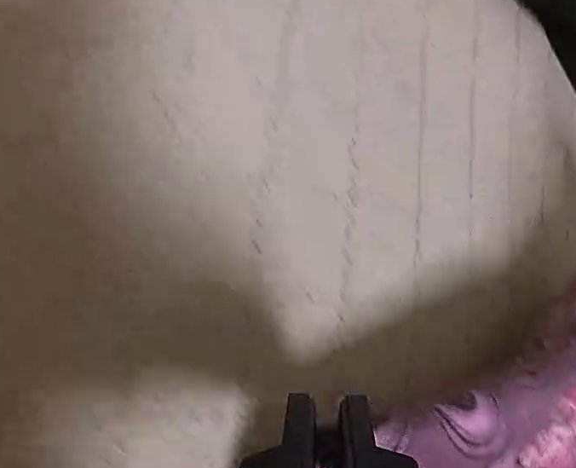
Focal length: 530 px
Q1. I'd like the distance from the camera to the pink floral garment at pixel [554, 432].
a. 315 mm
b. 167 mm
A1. b

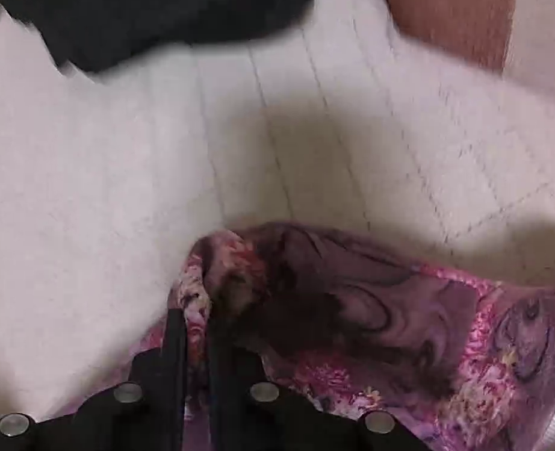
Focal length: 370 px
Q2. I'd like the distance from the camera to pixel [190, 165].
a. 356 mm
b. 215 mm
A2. b

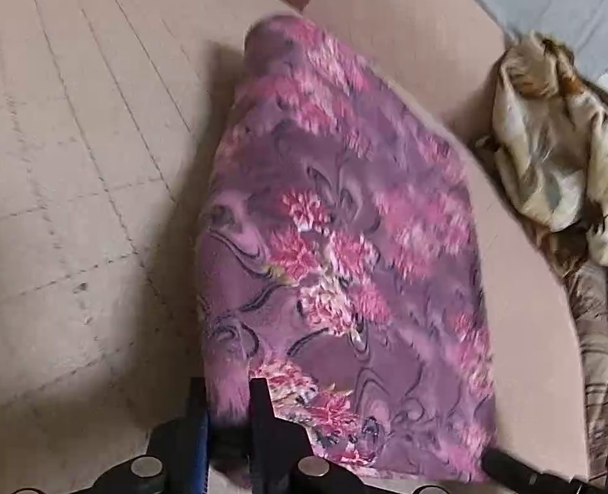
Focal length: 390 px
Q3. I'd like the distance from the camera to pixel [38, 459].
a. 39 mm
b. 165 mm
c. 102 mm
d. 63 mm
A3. c

